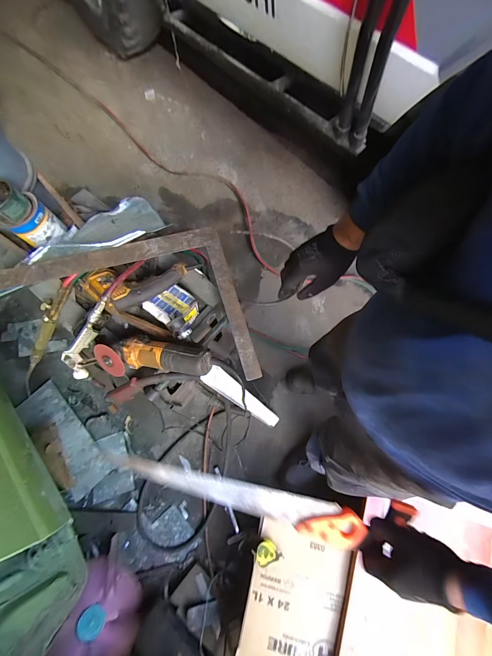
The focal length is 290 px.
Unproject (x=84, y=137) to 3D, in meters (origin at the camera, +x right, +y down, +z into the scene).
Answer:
(-0.979, -1.152, 1.776)

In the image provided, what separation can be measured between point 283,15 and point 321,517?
63.98 inches

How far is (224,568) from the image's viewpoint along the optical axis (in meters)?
1.165

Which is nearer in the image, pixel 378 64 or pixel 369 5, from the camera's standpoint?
pixel 369 5

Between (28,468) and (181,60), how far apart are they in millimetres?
2271

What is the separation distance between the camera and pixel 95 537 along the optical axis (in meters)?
1.195

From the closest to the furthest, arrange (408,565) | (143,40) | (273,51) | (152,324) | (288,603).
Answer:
(408,565), (152,324), (288,603), (273,51), (143,40)

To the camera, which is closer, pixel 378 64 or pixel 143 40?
pixel 378 64

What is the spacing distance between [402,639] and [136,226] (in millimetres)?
1445

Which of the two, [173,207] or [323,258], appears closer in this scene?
[323,258]

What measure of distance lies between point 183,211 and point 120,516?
1.501 metres

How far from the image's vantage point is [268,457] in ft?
4.129

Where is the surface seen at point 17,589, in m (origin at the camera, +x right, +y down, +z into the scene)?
(-0.445, 0.511, 0.572)

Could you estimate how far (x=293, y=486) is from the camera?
1148mm

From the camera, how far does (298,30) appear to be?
106.9 cm

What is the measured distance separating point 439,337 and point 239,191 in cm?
163.2

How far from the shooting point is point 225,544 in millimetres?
1196

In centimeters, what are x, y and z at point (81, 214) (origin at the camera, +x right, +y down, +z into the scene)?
(-45.1, -31.1, 80.2)

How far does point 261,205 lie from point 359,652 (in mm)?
1861

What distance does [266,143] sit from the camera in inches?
71.81

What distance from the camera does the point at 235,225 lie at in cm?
166.1

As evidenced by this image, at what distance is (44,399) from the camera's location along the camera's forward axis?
1351 mm

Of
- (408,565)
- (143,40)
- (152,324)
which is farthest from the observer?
(143,40)
